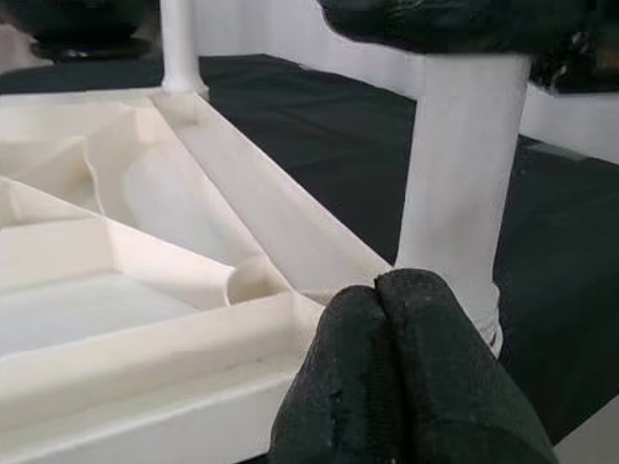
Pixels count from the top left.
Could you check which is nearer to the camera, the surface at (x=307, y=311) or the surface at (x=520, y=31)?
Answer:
surface at (x=520, y=31)
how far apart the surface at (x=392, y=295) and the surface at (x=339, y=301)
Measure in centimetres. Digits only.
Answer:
0.8
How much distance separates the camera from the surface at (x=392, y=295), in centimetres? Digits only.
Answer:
8.5
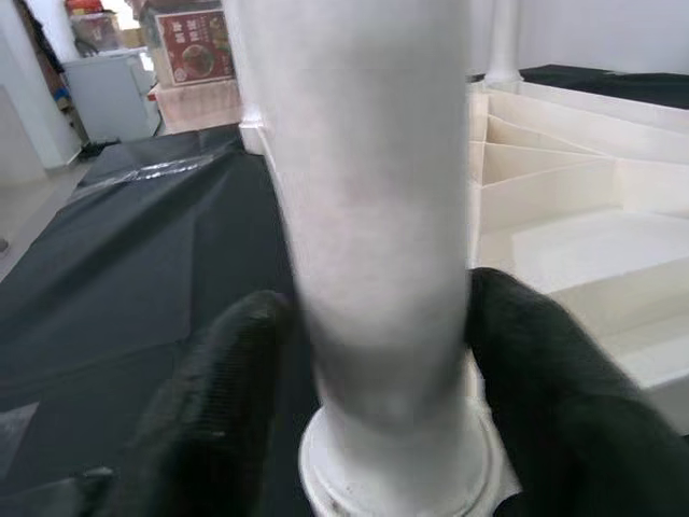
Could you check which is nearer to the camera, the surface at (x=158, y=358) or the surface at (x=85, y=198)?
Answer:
surface at (x=158, y=358)
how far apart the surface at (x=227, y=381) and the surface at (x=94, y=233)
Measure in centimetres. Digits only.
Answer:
35.3
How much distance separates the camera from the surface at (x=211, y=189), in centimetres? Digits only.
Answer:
42.1
